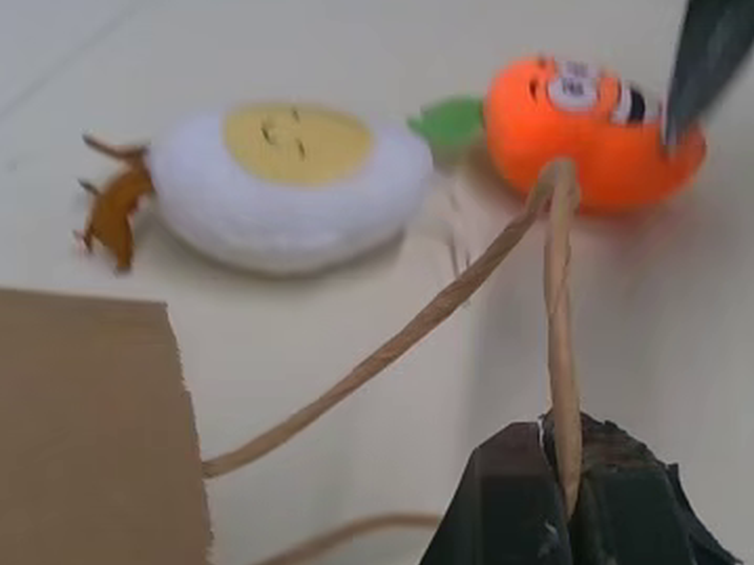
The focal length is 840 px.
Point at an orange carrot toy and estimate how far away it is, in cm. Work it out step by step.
Location: (591, 118)
Opposite edges: (483, 110), (696, 172)
Size in the image = sqrt((696 - 483)**2 + (172 - 110)**2) = 222 px
Actual size ~ 8.5 cm
Depth = focal length * actual size / size in the image = 840 * 8.5 / 222 = 32.2 cm
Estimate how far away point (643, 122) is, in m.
0.298
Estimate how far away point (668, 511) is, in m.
0.071
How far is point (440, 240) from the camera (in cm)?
31.4
